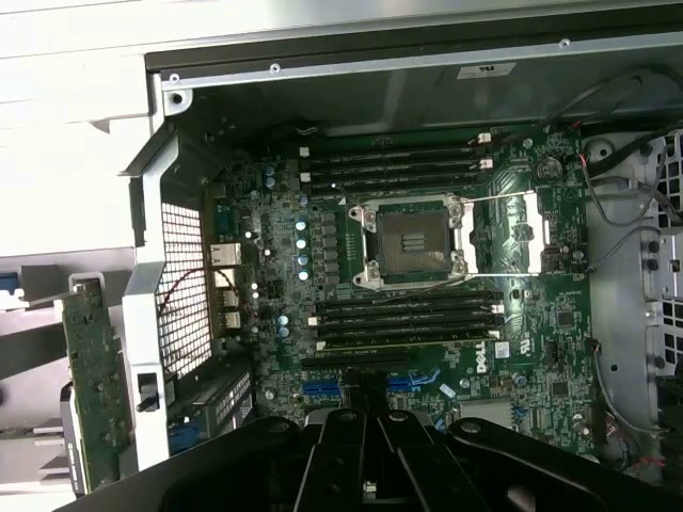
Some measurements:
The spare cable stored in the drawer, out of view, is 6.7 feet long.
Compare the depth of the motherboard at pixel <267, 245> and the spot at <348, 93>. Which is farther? motherboard at pixel <267, 245>
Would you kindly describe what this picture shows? A black robot gripper reaches over an open computer case containing a green circuit board with a processor socket, memory slots and cables, while another green board lies off to the left.
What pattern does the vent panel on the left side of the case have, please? A grid of small holes
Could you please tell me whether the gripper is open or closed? The gripper appears to be closed, with its fingertips together.
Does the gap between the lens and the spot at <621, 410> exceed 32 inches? Nope.
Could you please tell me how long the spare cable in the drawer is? 6.7 feet
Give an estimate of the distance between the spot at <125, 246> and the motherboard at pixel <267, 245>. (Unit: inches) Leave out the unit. 5.4
